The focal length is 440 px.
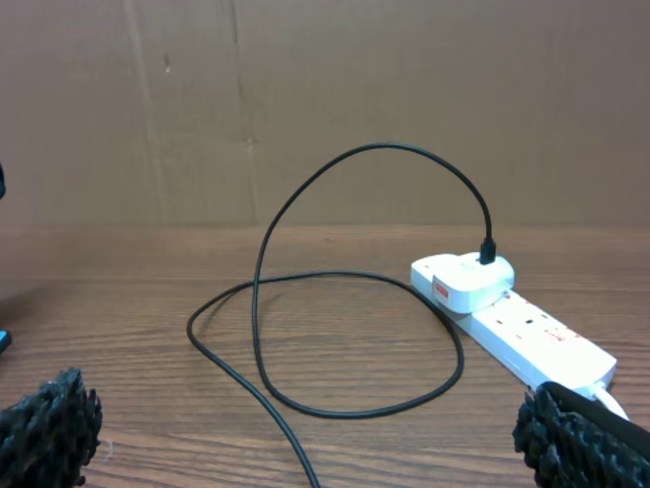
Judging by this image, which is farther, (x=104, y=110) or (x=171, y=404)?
(x=104, y=110)

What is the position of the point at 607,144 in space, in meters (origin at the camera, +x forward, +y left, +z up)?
(0.550, -0.354, 0.125)

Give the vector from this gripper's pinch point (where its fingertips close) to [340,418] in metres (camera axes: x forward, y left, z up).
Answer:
(0.224, -0.013, -0.092)

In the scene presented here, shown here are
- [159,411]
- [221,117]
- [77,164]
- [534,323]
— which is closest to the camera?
[159,411]

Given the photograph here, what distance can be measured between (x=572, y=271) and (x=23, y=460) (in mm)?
524

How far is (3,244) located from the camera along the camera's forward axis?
63.7 cm

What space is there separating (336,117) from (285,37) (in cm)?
11.6

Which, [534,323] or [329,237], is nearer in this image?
[534,323]

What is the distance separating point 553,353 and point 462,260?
0.11 metres

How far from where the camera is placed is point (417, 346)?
0.39 meters

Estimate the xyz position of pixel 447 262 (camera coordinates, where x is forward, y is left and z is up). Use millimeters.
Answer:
(412, -114, -17)

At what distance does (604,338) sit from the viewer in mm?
381

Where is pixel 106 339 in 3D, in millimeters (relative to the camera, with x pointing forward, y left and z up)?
(417, 209, -91)

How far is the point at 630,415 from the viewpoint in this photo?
1.002 ft

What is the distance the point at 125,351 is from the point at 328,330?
188 millimetres

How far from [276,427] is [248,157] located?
39.7cm

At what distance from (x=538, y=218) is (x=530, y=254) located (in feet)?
0.33

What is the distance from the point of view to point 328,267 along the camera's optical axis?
0.52m

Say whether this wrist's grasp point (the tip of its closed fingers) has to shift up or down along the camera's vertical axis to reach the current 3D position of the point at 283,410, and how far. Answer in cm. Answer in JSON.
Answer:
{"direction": "down", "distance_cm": 9.0}

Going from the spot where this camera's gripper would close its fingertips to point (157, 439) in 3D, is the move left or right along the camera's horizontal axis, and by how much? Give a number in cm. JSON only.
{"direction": "left", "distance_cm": 11.7}

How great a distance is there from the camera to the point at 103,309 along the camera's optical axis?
0.46 metres

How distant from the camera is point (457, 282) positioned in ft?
1.25

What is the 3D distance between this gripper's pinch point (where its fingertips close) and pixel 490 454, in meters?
0.24

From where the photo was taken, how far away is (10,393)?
0.36m

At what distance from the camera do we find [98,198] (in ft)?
2.19

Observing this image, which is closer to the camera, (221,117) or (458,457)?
(458,457)

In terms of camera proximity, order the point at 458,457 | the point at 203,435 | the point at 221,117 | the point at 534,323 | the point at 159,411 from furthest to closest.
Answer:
the point at 221,117
the point at 534,323
the point at 159,411
the point at 203,435
the point at 458,457
